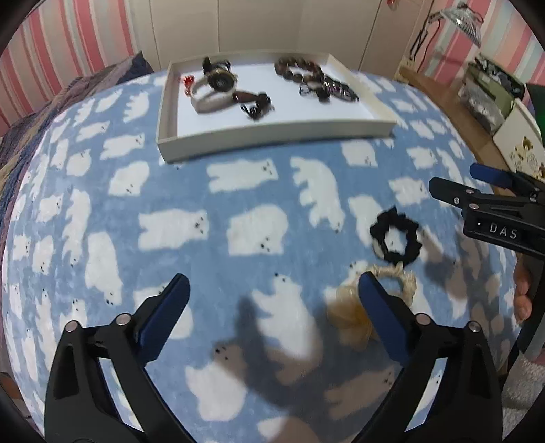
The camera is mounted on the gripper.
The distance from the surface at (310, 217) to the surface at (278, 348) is 12.9 centimeters.
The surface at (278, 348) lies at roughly 15.7 centimeters from the camera.
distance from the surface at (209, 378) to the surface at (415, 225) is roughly 26.1 centimeters
